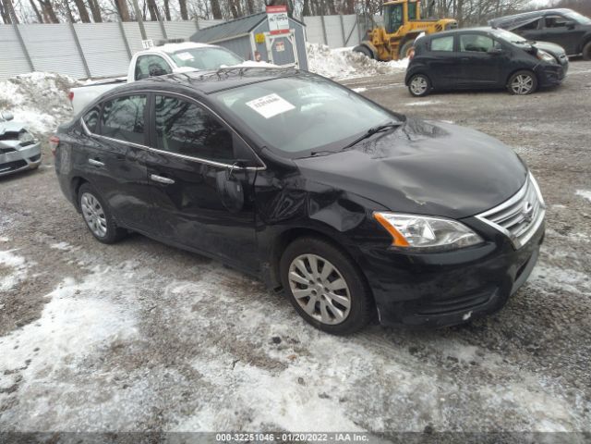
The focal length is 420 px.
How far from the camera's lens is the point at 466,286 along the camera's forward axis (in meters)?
2.26

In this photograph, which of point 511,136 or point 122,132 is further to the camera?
point 511,136

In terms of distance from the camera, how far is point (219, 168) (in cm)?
295

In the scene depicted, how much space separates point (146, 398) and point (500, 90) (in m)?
10.9

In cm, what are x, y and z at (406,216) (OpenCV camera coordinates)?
(60, -3, 225)

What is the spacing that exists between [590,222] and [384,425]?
285cm

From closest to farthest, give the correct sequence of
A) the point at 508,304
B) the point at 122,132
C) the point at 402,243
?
1. the point at 402,243
2. the point at 508,304
3. the point at 122,132

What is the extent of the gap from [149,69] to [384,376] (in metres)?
8.90

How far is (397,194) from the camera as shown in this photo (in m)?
2.33

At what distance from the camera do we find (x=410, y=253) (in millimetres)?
2225

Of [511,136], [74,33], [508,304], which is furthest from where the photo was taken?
[74,33]

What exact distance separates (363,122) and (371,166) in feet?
2.91

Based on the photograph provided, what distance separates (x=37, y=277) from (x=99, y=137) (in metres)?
1.49

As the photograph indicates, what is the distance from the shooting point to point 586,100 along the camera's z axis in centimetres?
823

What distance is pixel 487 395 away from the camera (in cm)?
220

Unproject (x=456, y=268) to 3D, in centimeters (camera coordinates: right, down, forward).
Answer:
(85, 25, 221)

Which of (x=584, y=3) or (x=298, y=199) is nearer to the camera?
(x=298, y=199)

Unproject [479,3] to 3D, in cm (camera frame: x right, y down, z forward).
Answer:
(1561, -1851, 3544)

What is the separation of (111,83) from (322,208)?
898 centimetres

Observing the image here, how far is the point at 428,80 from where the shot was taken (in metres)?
10.9

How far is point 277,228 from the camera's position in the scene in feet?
8.84

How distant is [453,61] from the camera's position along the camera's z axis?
405 inches
